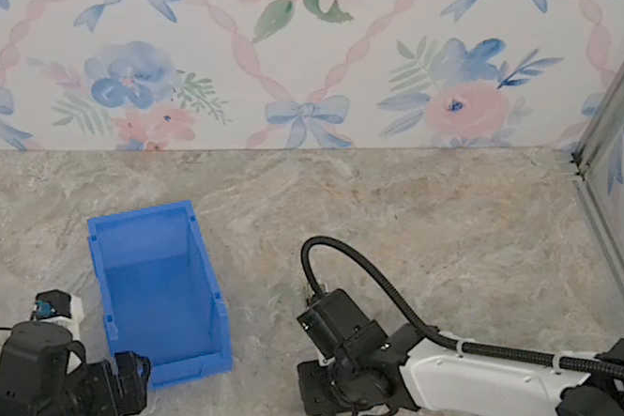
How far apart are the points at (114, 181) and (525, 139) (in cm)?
72.5
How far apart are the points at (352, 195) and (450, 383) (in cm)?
58.1
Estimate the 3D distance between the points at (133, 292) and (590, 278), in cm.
69.5
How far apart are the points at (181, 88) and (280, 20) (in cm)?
20.1
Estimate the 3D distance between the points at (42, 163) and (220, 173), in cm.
31.0
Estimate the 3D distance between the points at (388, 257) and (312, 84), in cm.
31.2
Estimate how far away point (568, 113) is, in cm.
119.9
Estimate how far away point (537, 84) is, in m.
1.141
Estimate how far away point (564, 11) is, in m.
1.042
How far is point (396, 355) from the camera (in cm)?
67.5
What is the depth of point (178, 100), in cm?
117.8
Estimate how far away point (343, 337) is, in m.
0.742
